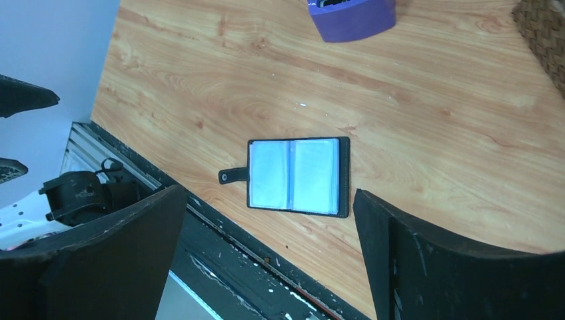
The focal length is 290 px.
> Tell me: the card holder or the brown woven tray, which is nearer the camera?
Going with the brown woven tray.
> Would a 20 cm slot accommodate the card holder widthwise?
yes
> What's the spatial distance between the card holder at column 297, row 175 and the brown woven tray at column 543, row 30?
About 28 cm, straight-line.
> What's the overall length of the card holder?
around 19 cm
